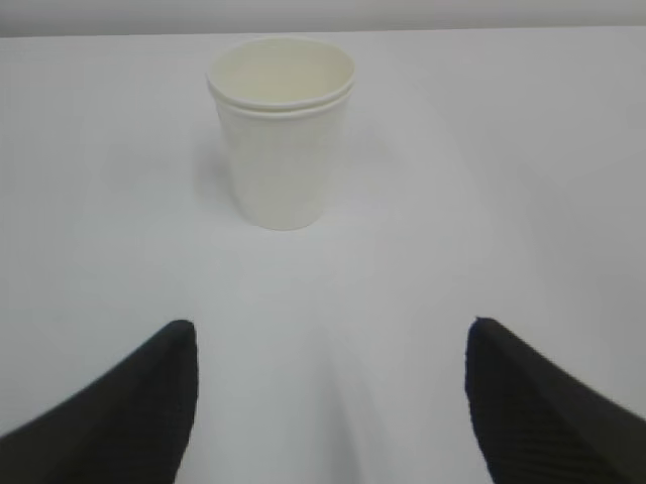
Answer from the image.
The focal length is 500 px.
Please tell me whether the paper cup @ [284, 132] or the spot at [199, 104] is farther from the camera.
spot at [199, 104]
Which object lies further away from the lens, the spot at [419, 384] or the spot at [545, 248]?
spot at [545, 248]
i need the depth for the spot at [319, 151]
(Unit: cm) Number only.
24.6
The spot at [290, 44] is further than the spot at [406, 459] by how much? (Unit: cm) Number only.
7.7
